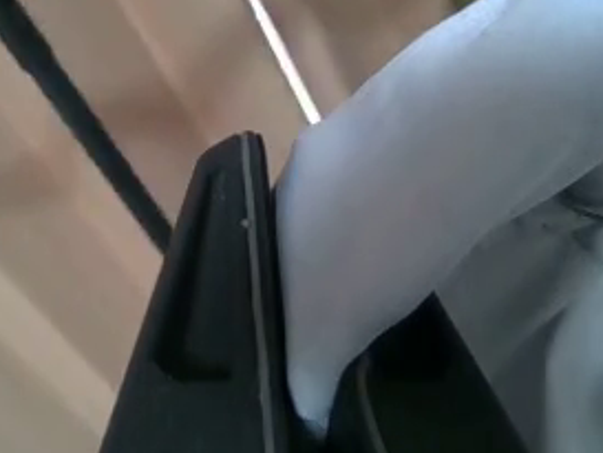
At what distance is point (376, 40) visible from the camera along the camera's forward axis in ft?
2.525

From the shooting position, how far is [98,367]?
92.6 centimetres

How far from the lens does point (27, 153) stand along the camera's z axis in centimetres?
77.7

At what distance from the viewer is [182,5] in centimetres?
69.8

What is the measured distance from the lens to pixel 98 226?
86.4cm

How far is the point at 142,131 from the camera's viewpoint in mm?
773

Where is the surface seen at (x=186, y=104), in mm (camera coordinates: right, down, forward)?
(-132, -136, 799)

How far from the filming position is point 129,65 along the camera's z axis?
2.432 feet

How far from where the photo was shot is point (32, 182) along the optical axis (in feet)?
2.587

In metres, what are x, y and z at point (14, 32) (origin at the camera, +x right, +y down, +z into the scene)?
(-0.165, -0.111, 0.395)

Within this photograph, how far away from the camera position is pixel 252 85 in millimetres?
755

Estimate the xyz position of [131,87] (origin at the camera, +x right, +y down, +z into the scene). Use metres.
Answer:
(-0.183, -0.148, 0.750)
